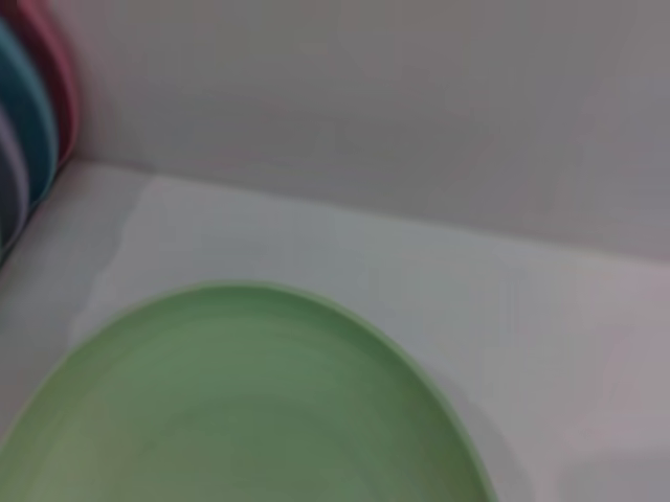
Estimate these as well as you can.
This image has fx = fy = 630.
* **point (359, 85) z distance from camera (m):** 0.358
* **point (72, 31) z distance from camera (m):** 0.377
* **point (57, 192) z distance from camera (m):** 0.451
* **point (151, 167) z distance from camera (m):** 0.456
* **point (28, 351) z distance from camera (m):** 0.370
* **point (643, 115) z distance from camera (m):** 0.331
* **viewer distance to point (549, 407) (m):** 0.346
